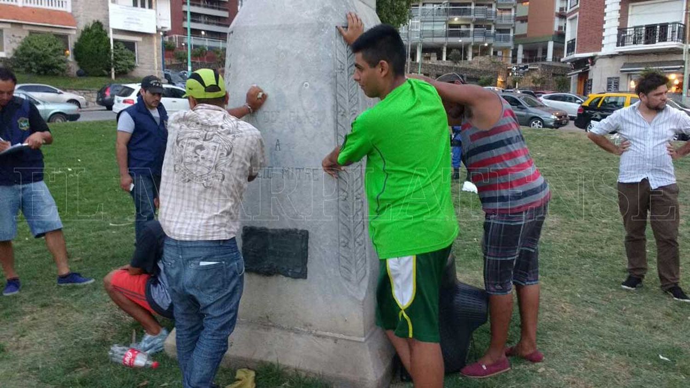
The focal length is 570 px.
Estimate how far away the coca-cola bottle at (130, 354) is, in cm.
369.7
